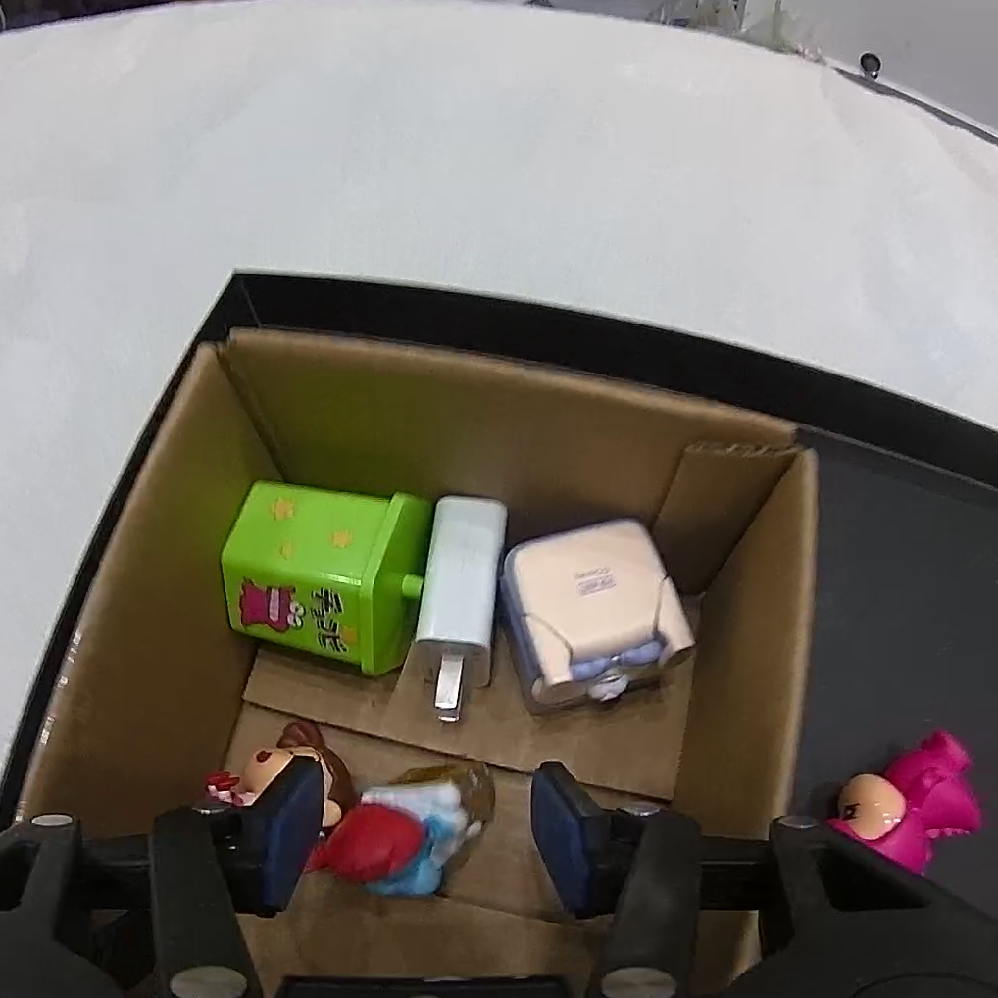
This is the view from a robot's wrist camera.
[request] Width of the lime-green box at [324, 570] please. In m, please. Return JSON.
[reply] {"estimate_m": 0.057}
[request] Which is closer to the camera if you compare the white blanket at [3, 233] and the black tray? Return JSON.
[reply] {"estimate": "black tray"}
